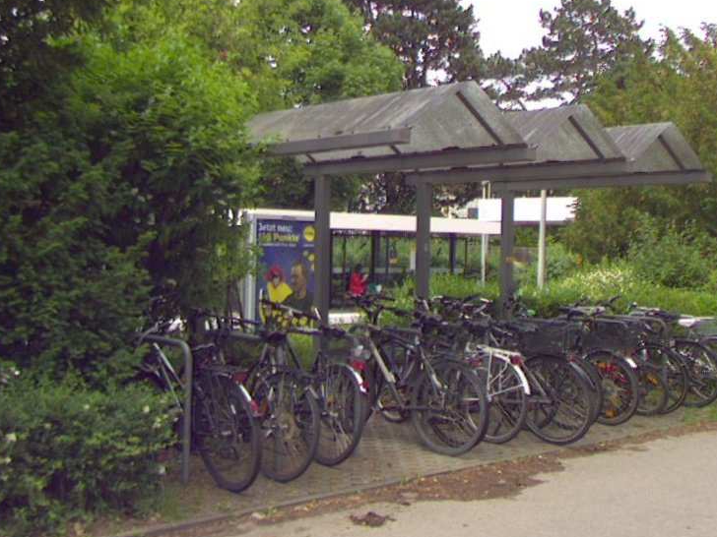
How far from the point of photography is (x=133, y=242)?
23.1 feet

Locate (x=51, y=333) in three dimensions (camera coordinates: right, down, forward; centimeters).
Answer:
(-173, 36, 531)

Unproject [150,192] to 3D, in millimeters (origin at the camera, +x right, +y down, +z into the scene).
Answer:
(-1494, -527, 6836)

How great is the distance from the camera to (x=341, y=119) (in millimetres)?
7448

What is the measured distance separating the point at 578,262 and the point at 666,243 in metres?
3.09

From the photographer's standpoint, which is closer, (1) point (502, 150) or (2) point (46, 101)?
(2) point (46, 101)

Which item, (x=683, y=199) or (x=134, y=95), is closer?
(x=134, y=95)

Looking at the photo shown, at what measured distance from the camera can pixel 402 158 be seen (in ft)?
28.4

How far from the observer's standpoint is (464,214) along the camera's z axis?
101 ft

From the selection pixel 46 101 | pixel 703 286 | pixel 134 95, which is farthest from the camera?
pixel 703 286

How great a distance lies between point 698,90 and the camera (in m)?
17.6

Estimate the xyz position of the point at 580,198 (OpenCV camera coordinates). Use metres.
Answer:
(3.45, -1.08, 16.15)

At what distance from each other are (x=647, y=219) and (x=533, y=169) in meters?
4.51

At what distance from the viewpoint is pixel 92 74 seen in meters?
7.17

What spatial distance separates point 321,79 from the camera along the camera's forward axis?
4194 centimetres

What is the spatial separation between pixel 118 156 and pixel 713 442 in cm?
539

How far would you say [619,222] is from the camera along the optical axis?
51.9 feet

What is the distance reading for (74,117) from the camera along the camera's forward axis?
5.74 meters

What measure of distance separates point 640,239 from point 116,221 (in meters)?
8.40

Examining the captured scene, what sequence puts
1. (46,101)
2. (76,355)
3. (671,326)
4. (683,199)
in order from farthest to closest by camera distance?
(683,199) > (671,326) > (46,101) > (76,355)

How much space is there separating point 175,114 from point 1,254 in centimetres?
208

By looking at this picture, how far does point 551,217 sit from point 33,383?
17.2 metres

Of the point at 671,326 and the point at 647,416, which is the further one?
the point at 671,326
